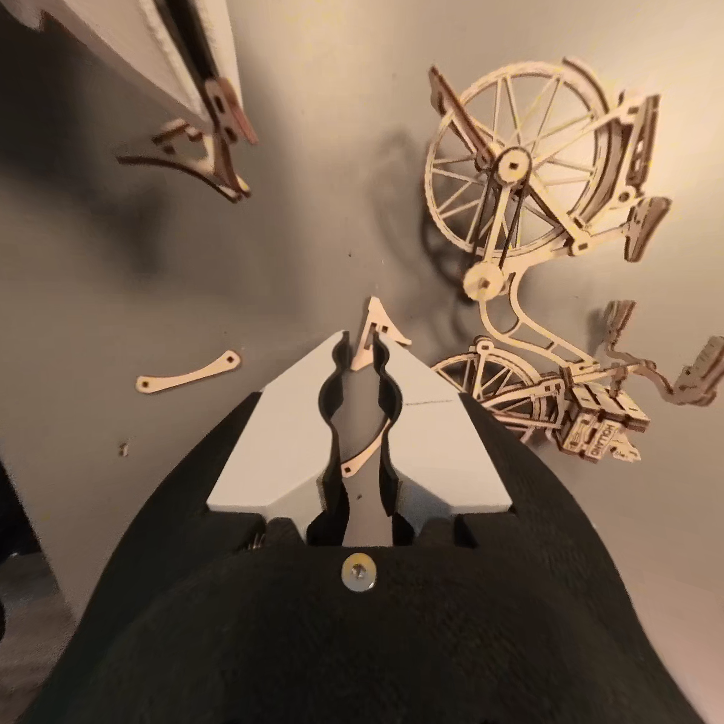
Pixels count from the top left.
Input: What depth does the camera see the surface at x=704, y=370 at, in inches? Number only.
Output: 4.3
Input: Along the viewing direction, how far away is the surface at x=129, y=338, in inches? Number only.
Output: 6.3
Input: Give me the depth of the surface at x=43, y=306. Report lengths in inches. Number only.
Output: 6.1
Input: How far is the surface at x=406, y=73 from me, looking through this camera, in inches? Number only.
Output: 5.5
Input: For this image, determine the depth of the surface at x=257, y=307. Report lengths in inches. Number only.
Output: 6.3
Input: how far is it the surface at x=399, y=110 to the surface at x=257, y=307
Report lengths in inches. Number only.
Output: 4.6
